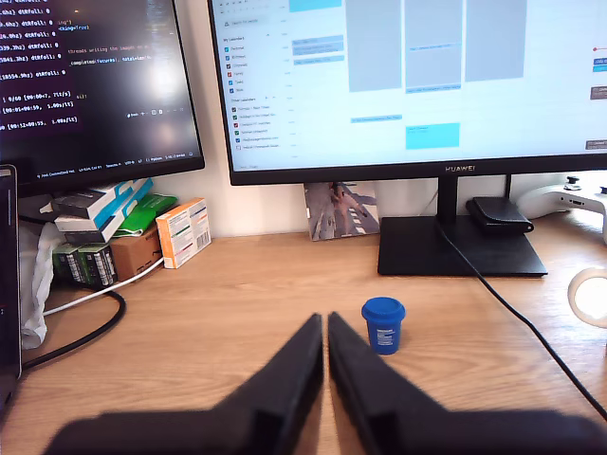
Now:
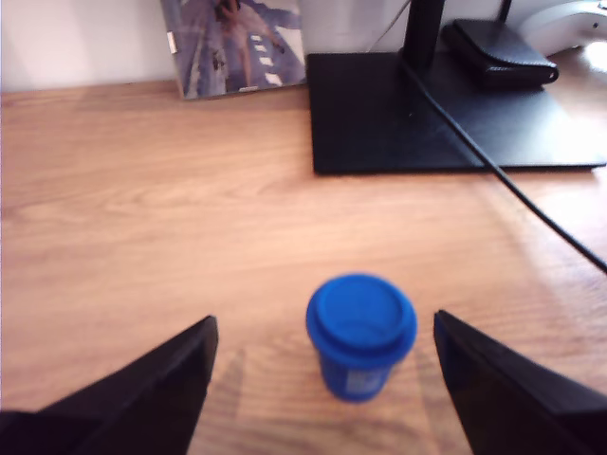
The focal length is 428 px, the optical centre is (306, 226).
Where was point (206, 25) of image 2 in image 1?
[326, 204]
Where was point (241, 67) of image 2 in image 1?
[343, 224]
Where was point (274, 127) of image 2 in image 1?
[359, 254]
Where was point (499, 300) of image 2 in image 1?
[461, 326]
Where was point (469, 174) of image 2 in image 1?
[464, 277]
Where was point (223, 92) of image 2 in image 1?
[332, 237]
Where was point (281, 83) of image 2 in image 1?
[364, 232]
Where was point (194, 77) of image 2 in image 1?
[318, 229]
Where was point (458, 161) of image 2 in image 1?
[458, 270]
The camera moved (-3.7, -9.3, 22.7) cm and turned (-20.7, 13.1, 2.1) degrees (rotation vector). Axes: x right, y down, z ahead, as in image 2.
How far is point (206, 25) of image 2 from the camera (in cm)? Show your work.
Match in image 1: (326, 204)
Lens distortion: small
With the camera's turn undone = (326, 204) rotated by (20.7, -13.1, -2.1) degrees = (219, 37)
Parallax in x = 219 - 206 = 13 px
Pixels from centre = 219 - 306 = -87 px
Depth = (focal length * move right - pixels from centre * move ahead) / parallax = (428 * (-3.7) - (-87) * 22.7) / 13 = (-1583.6 - (-1974.9)) / 13 = 391.3 / 13 = 30.1 cm
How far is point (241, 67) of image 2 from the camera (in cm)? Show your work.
Match in image 1: (343, 224)
Lens distortion: small
With the camera's turn undone = (343, 224) rotated by (20.7, -13.1, -2.1) degrees = (240, 61)
Parallax in y = 61 - 67 = -6 px, too small to triangulate
Depth by eye: about 33.1 cm
